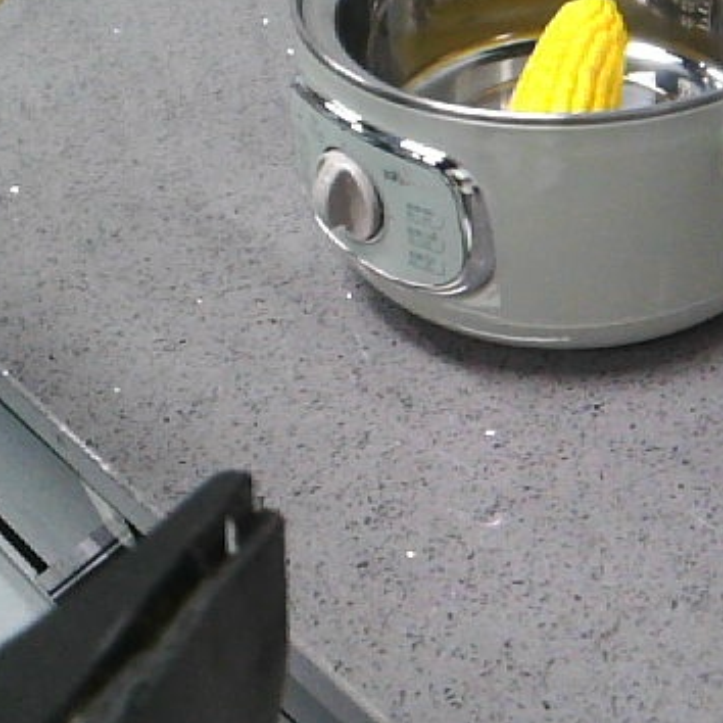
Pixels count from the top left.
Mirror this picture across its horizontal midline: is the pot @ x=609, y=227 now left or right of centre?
right
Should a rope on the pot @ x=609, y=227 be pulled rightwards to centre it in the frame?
no
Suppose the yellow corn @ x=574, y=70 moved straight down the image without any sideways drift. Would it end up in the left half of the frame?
no
